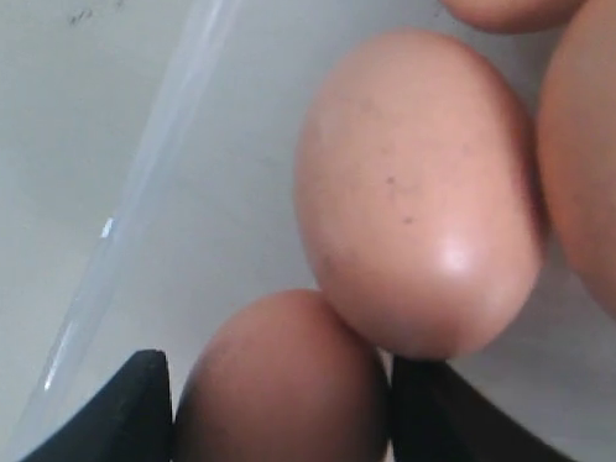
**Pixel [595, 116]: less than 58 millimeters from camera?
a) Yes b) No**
b

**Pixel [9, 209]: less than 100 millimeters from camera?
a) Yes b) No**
b

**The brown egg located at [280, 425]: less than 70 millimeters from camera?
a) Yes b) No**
b

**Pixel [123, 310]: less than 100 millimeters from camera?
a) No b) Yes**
a

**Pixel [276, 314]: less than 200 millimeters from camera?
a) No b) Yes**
b

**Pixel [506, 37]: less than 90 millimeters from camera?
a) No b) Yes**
a

